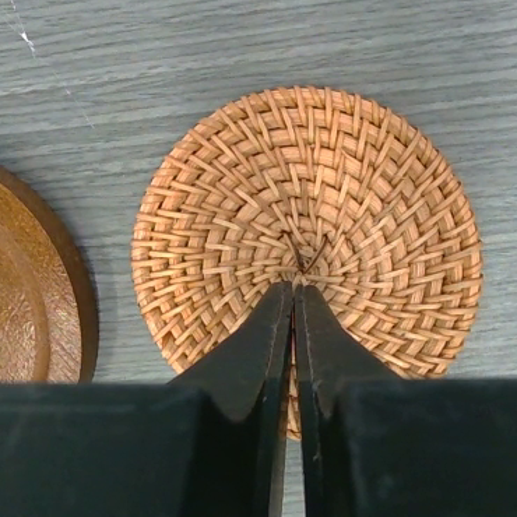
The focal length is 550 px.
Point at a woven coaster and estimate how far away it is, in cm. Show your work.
Pixel: (299, 185)
Endpoints: (136, 227), (478, 235)
Apparent span = sqrt((478 - 136)^2 + (235 - 227)^2) = 342 px
Real span: about 9.5 cm
Depth = focal length * real span / apparent span = 550 * 9.5 / 342 = 15.3 cm
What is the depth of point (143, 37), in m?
0.154
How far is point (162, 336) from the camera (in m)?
0.156
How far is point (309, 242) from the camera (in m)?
0.152
